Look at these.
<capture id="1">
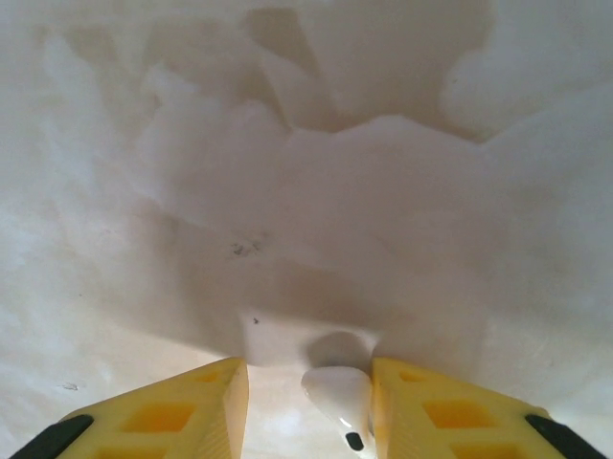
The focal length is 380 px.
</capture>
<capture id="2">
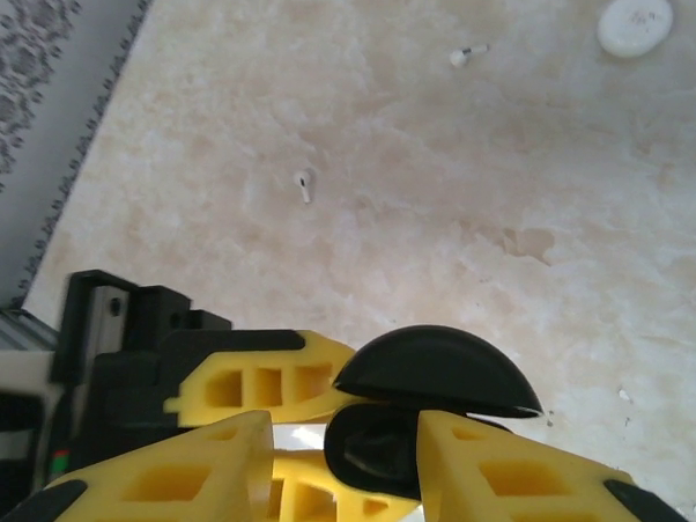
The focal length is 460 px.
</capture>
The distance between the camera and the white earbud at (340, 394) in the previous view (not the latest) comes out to 91 millimeters.
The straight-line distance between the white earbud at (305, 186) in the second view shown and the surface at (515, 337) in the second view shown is 230 millimeters.
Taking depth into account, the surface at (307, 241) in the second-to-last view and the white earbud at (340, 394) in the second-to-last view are 39 millimeters apart.
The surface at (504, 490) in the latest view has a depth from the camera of 73 millimeters.
